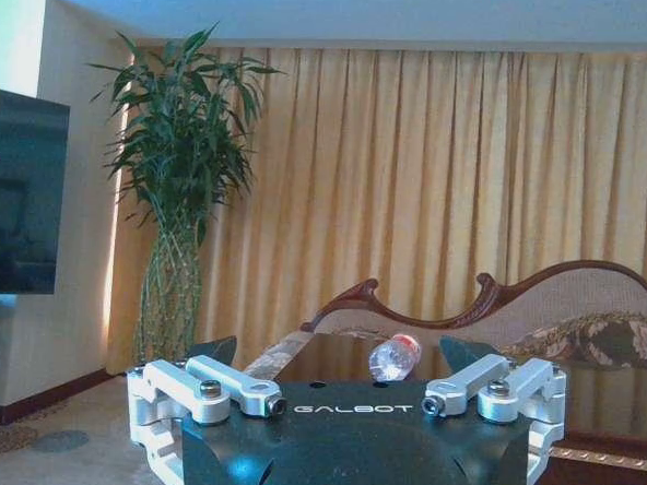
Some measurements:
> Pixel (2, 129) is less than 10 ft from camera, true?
yes
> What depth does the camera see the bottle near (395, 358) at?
2.3 ft
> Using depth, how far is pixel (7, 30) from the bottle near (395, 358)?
8.9 ft
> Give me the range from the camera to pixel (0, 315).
7.2 ft
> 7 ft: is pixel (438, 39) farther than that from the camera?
yes
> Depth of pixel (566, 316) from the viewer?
6.5 ft
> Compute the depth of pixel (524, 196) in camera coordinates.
8.7 ft
